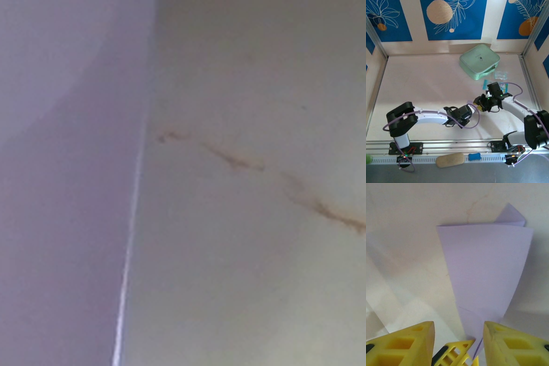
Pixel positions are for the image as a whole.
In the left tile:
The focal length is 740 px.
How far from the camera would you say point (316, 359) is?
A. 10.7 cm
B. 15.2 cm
A
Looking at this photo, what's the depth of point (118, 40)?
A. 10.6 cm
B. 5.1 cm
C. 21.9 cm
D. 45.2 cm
A
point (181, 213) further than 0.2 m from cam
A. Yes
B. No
B
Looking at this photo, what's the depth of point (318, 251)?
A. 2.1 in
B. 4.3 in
B
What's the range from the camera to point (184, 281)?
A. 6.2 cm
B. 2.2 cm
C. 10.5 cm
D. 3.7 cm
C
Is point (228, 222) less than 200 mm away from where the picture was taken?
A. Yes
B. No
A
